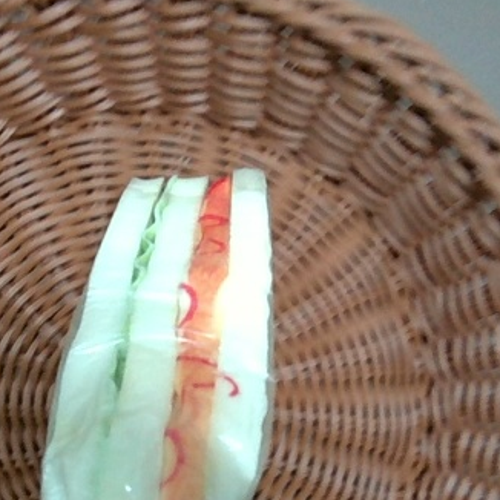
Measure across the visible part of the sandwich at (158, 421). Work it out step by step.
Actual span ≈ 4.9 cm
Edges: (54, 403), (267, 440)
Span in pixels = √((267 - 54)² + (440 - 403)²) = 216 px
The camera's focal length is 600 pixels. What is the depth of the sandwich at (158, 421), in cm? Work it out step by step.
Depth = focal length × actual span / span in pixels = 600 × 4.9 / 216 = 13.6 cm
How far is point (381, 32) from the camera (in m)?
0.181
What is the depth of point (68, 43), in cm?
19.5
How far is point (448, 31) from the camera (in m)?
0.237
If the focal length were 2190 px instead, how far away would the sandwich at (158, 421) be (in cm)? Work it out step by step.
Depth = focal length × actual span / span in pixels = 2190 × 4.9 / 216 = 49.7 cm
